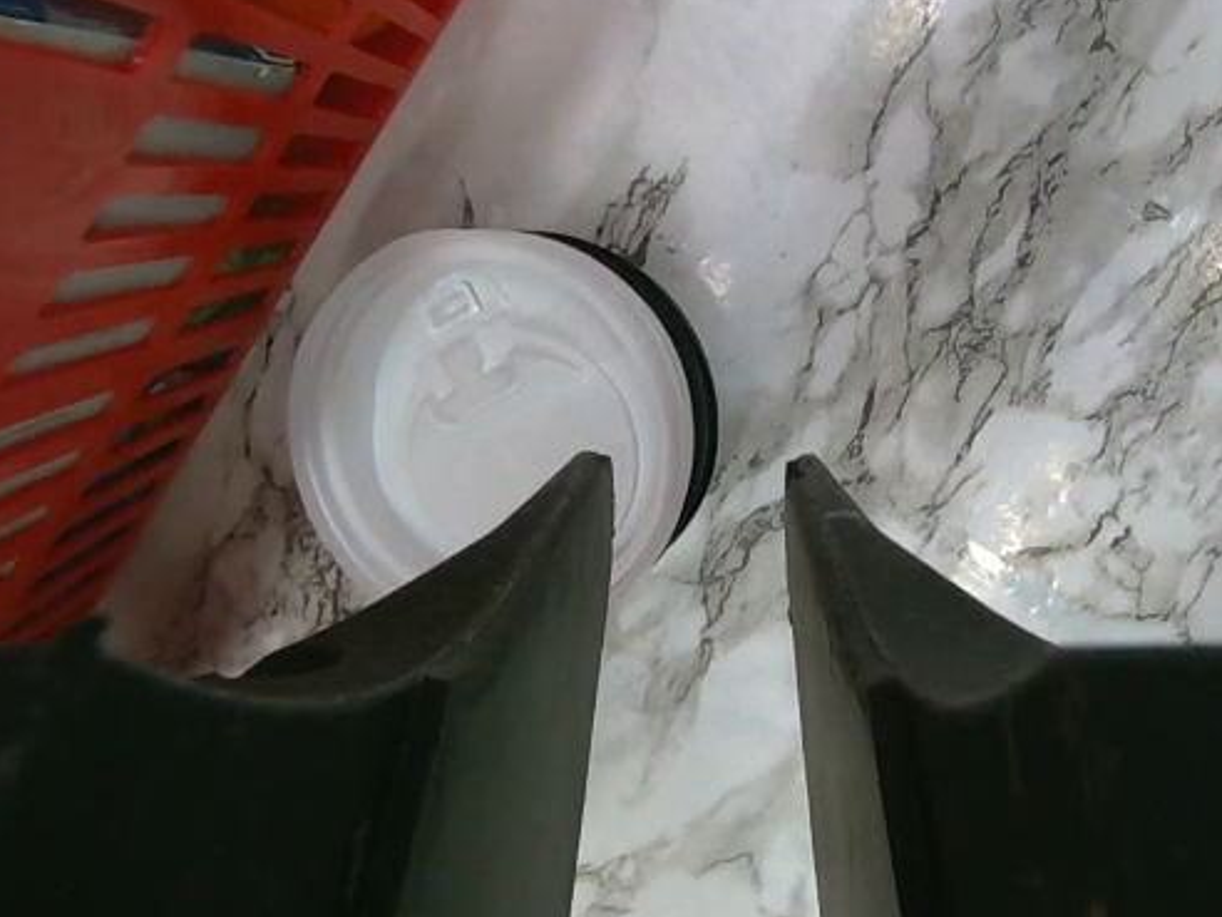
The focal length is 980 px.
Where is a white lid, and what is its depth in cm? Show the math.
Pixel: (468, 361)
Endpoints: (288, 419), (690, 399)
Size in pixels = √((690 − 288)² + (419 − 399)²) = 402 px
Actual size ≈ 9.2 cm
Depth = focal length × actual size / size in pixels = 980 × 9.2 / 402 = 22.4 cm
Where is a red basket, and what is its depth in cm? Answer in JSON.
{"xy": [120, 242], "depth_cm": 16.0}
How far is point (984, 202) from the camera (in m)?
0.24
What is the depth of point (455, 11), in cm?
24.6
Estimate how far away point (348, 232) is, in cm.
25.9
